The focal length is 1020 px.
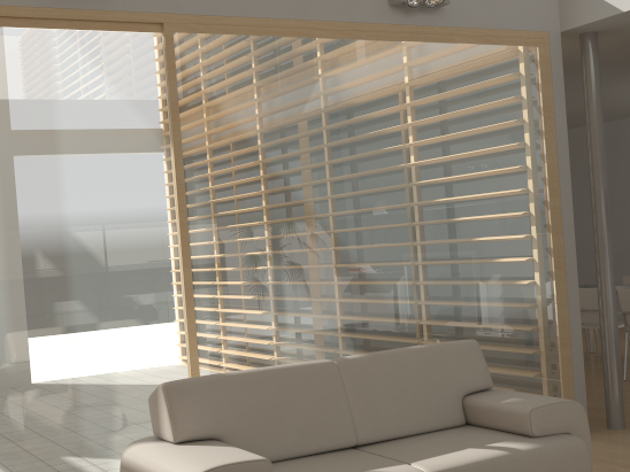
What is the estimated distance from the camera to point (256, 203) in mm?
5695

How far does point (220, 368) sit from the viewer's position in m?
5.55

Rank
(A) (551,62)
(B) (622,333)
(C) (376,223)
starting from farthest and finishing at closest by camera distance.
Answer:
(B) (622,333), (A) (551,62), (C) (376,223)

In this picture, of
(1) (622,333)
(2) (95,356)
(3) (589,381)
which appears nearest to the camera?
(2) (95,356)

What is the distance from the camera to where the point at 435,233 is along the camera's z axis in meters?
6.25

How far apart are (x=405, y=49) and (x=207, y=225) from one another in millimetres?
1688

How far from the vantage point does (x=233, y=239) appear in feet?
18.4

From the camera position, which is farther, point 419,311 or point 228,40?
point 419,311

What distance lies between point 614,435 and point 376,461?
107 inches

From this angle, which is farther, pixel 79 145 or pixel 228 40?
pixel 228 40

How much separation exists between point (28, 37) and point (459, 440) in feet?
9.57

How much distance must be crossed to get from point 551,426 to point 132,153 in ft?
8.36

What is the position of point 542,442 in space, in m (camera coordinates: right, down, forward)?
(1.05, 0.96, 4.66)

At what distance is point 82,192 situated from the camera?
5.27m

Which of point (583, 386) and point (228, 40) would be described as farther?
point (583, 386)

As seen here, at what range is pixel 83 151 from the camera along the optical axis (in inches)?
208

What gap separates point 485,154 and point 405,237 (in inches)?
32.1

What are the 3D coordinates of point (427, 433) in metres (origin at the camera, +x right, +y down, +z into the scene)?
(0.56, 0.99, 5.05)

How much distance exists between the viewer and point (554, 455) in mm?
4620

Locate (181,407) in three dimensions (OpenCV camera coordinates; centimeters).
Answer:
(-60, 76, 455)

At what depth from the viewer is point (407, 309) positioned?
6130mm

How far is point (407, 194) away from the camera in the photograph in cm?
616

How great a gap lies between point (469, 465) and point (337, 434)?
2.29 feet
